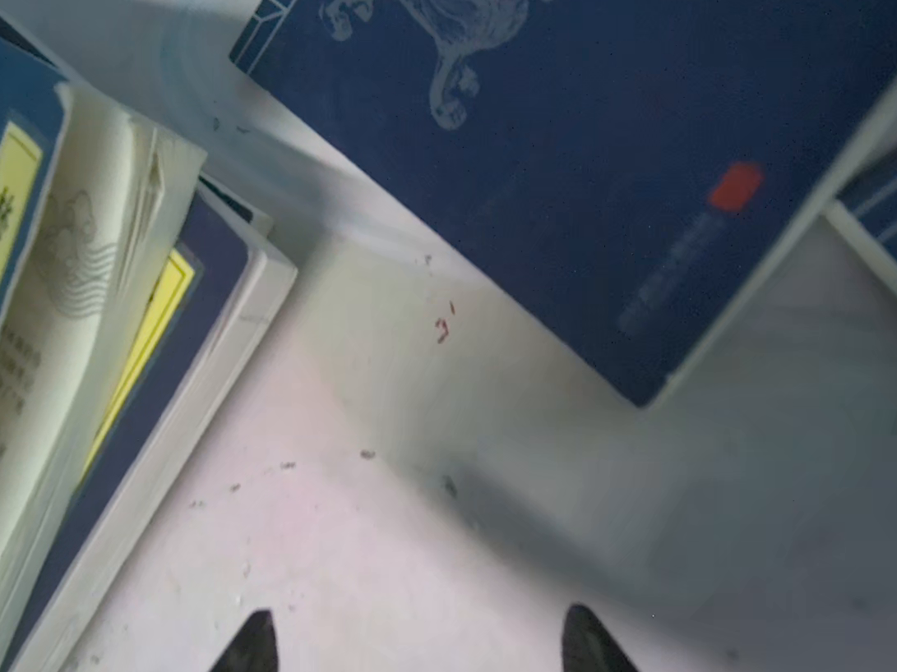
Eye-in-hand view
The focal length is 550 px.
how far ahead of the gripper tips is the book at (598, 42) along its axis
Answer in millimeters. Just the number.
64
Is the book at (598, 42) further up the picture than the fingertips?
yes
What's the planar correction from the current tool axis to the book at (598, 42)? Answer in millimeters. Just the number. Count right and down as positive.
[41, -82]
